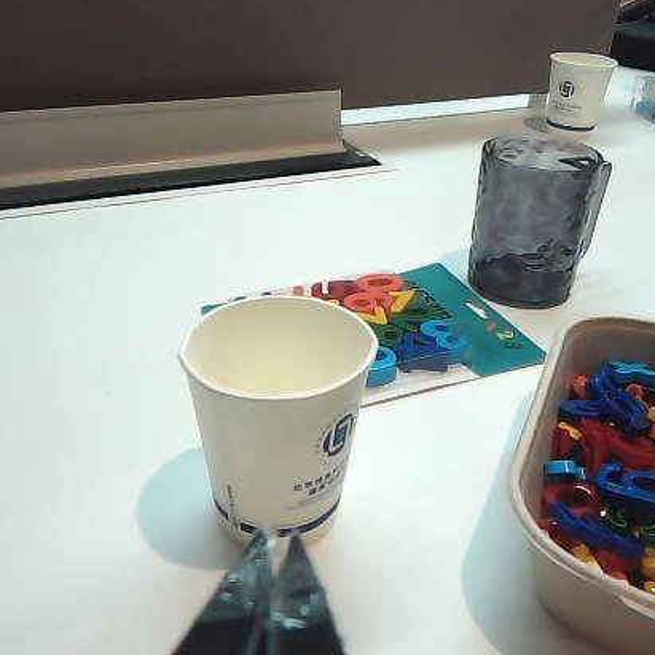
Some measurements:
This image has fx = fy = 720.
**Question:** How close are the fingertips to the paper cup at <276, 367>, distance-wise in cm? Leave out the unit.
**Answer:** 21.8

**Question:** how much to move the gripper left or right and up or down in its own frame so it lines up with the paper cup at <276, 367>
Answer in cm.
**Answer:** left 2.2, down 10.7

